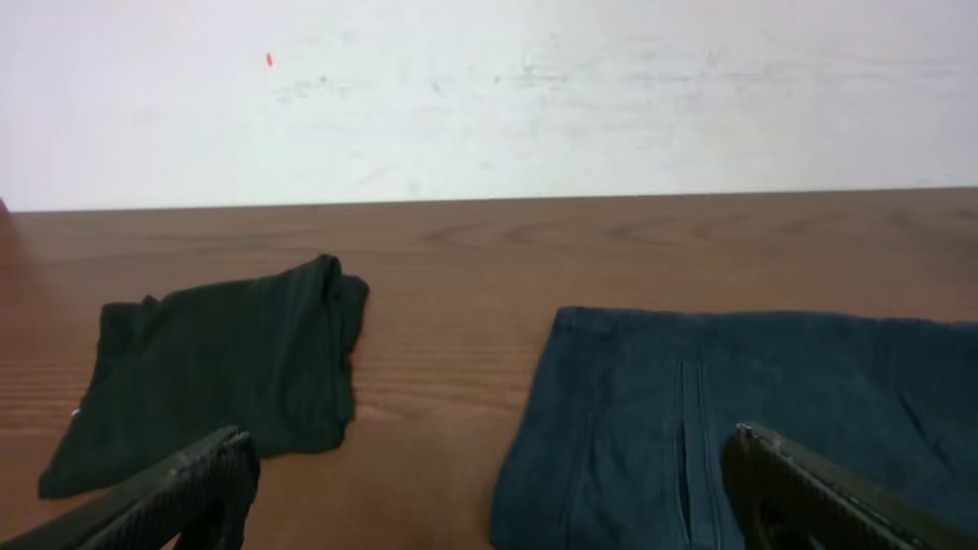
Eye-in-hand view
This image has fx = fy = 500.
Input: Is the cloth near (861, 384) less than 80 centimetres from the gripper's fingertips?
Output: Yes
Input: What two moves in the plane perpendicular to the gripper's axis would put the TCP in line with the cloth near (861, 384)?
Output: Right 24.8 centimetres and down 14.0 centimetres
